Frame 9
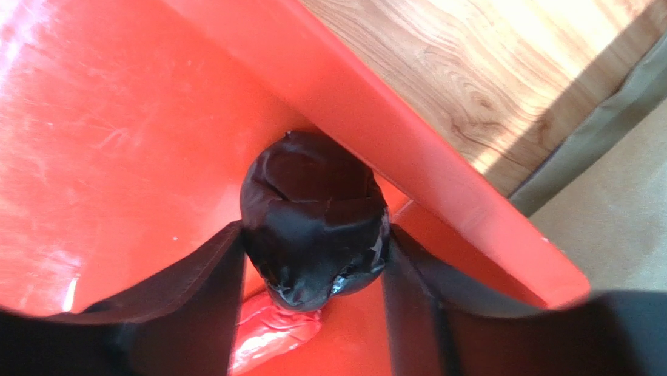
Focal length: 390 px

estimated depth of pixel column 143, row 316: 62 mm
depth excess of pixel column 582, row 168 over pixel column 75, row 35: 74 mm
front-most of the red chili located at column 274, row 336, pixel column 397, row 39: Pixel column 397, row 39
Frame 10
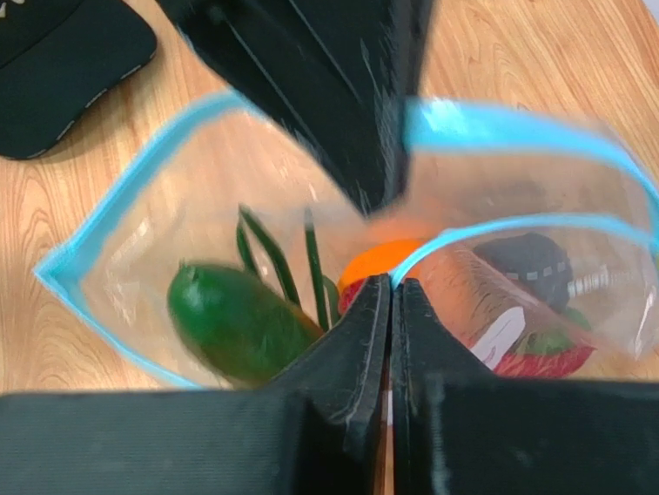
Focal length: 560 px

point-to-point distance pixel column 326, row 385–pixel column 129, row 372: 357 mm
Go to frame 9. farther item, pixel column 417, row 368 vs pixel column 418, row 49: Pixel column 418, row 49
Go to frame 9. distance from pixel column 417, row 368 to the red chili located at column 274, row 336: 110 mm
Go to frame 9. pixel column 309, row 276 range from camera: 119 mm
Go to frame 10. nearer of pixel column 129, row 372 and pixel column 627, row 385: Pixel column 627, row 385
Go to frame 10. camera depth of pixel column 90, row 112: 484 mm
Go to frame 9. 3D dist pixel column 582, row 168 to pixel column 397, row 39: 114 mm
